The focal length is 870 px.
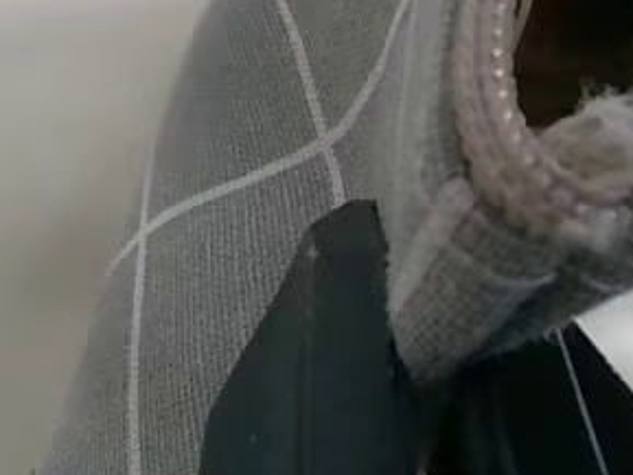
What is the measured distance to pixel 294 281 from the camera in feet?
0.244

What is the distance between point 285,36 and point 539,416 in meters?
0.085

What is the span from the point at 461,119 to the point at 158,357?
0.075 metres

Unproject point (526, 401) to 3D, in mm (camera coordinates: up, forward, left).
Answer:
(-12, 64, -15)

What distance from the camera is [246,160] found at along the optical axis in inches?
5.12

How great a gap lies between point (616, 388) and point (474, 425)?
12 millimetres

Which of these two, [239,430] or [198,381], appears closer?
[239,430]

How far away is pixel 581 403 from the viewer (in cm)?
6.5

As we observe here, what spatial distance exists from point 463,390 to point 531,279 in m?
0.012

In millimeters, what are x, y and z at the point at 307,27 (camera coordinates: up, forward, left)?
(32, 129, 1)

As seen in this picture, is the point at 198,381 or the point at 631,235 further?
the point at 198,381

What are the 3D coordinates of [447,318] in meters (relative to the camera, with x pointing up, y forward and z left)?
(-0.006, 0.063, -0.009)

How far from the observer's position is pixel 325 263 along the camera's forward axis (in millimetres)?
74

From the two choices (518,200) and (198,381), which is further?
(198,381)

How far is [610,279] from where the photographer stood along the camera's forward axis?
0.197 feet

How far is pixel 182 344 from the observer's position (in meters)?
0.120

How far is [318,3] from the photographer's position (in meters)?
0.128

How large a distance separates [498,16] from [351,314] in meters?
0.025

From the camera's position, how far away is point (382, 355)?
0.211 ft

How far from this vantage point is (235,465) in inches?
2.43
